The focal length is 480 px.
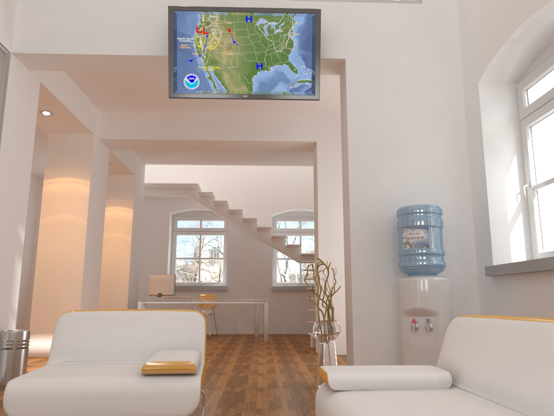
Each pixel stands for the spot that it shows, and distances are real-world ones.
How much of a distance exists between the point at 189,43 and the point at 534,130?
10.4ft

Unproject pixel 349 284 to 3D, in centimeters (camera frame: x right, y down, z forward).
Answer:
(65, 68, 429)

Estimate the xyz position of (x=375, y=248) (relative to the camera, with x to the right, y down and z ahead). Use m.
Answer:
(0.87, 0.36, 4.26)

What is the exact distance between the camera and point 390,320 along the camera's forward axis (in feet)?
13.6

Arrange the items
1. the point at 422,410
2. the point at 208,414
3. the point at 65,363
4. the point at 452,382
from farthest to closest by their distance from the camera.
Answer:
the point at 208,414 → the point at 65,363 → the point at 452,382 → the point at 422,410

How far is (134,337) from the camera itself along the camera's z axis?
293 cm

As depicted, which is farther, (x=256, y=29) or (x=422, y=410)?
(x=256, y=29)

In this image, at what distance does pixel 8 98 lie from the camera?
4462mm

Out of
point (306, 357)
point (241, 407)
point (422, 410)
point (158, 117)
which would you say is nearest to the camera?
point (422, 410)

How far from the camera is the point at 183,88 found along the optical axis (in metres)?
4.40

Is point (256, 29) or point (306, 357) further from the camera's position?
point (306, 357)

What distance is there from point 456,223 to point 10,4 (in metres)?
4.59

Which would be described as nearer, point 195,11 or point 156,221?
point 195,11

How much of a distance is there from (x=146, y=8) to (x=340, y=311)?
4398mm

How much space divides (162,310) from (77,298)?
3781 mm

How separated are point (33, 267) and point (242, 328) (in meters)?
4.73

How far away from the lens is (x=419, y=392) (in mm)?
1915

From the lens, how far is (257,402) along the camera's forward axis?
3.46 meters

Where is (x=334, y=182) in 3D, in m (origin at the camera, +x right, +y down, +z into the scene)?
(0.82, -0.37, 6.89)

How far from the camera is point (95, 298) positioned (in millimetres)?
6825

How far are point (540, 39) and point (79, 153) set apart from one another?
5.63 meters

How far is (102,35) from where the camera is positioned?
15.0 feet

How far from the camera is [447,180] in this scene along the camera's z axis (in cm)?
440
